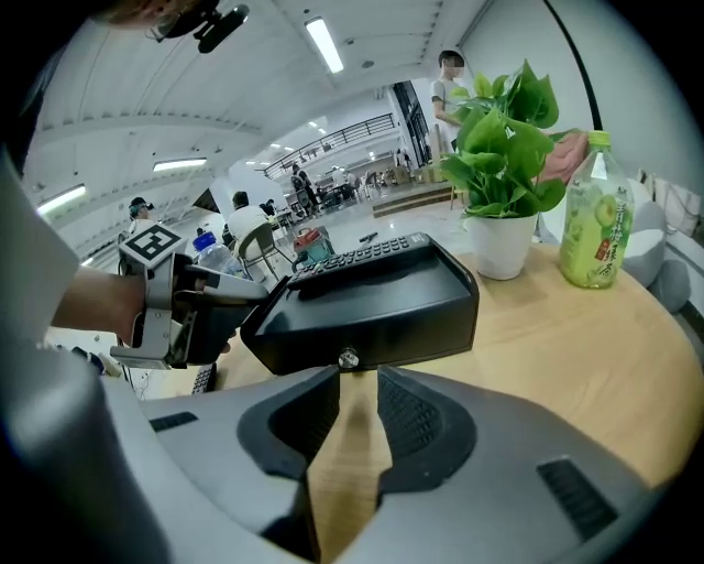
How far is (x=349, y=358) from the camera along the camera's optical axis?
149 mm

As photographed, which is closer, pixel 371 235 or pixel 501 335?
pixel 501 335

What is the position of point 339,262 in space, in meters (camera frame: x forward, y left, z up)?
(0.206, 0.019, 0.026)

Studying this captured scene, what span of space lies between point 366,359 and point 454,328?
0.289 feet

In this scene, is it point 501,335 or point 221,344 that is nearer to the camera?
point 501,335

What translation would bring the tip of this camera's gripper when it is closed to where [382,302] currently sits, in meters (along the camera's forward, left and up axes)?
(0.041, -0.032, 0.036)

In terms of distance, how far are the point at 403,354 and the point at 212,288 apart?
205mm

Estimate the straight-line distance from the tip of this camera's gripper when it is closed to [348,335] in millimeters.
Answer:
38

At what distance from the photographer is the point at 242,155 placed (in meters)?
3.106

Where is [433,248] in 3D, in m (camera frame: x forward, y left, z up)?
(0.176, -0.090, 0.040)

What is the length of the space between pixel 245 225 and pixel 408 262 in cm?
190.4

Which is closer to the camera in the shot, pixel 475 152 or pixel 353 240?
pixel 475 152

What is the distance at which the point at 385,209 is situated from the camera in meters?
2.975

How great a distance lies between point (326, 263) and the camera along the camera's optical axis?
0.216 meters

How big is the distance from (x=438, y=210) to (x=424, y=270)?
100.34 inches

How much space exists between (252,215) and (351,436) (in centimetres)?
202.1

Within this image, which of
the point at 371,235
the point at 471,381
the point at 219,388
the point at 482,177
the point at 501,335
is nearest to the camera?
the point at 471,381

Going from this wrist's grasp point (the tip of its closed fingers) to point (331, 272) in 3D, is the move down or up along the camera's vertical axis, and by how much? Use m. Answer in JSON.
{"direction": "up", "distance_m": 0.066}

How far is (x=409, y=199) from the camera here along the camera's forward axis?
289.3cm

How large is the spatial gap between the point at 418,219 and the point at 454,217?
49.7 cm

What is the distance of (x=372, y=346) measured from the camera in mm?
147

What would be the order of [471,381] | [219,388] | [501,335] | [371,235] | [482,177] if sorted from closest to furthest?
[471,381]
[501,335]
[482,177]
[219,388]
[371,235]

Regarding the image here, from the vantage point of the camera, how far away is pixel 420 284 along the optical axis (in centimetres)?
14.9

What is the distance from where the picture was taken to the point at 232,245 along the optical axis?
3589 millimetres

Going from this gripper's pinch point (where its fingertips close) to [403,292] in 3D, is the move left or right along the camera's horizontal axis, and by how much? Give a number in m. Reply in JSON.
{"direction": "right", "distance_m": 0.052}

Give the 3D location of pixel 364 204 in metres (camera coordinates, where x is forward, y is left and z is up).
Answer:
(3.462, -0.227, 1.749)

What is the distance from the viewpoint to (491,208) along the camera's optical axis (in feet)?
0.469
